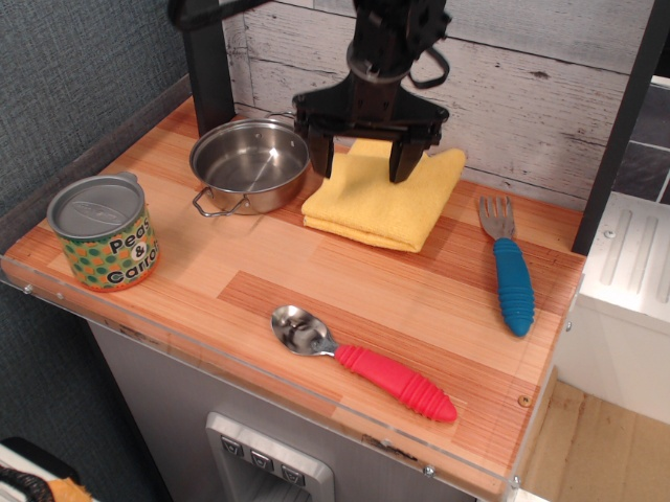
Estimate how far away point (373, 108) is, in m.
0.405
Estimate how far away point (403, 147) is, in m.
0.435
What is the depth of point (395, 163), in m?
0.473
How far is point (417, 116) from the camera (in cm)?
41.8
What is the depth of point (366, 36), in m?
0.362
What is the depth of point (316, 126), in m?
0.426
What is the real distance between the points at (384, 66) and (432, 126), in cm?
7.7
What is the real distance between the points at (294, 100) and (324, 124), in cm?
2.6
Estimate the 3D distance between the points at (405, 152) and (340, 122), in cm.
4.9
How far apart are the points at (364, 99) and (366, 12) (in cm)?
6.2
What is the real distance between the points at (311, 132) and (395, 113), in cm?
5.7
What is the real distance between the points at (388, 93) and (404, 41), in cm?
4.0
